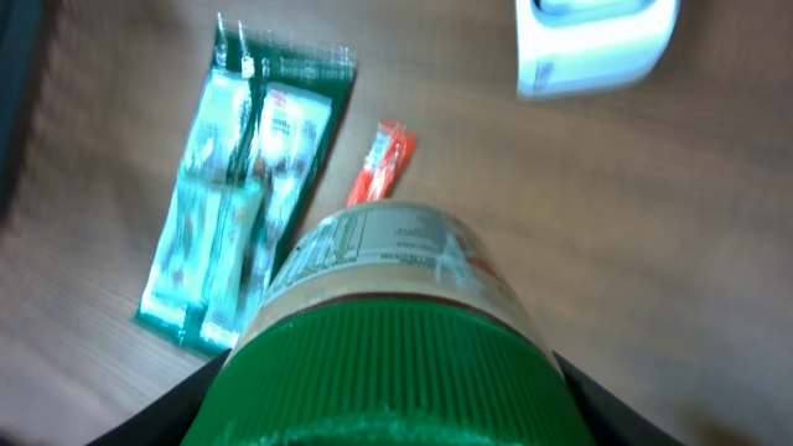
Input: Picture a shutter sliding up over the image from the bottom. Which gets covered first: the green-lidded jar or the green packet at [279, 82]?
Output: The green-lidded jar
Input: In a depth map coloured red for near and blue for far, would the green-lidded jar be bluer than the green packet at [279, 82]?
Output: No
